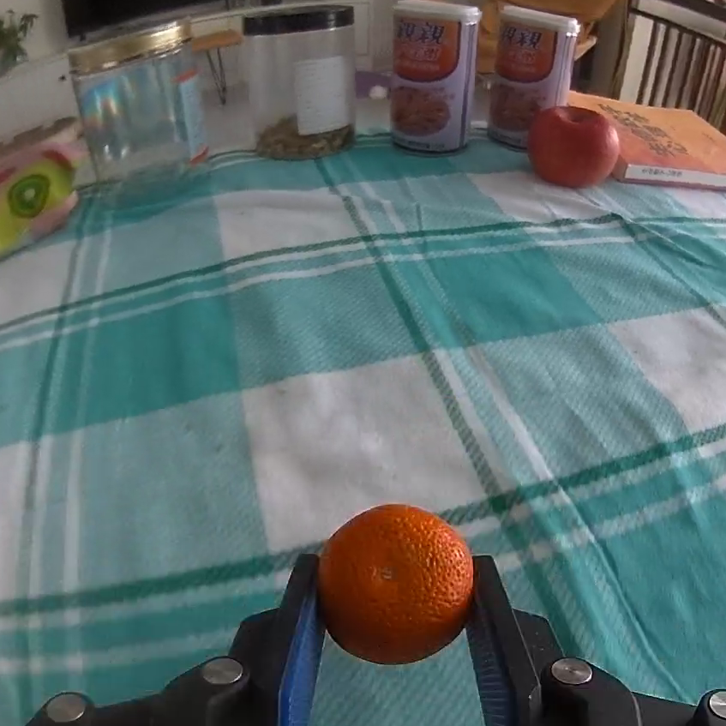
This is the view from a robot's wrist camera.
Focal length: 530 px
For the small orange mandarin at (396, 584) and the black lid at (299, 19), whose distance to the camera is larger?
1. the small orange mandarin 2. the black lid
2
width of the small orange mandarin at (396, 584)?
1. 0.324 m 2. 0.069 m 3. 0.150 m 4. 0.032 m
4
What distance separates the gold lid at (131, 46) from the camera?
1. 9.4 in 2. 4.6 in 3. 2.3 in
1
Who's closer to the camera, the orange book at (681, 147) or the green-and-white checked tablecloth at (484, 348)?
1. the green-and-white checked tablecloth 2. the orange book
1
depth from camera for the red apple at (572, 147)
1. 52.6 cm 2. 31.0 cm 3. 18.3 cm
2
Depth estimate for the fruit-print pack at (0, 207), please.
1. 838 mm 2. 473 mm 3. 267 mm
3
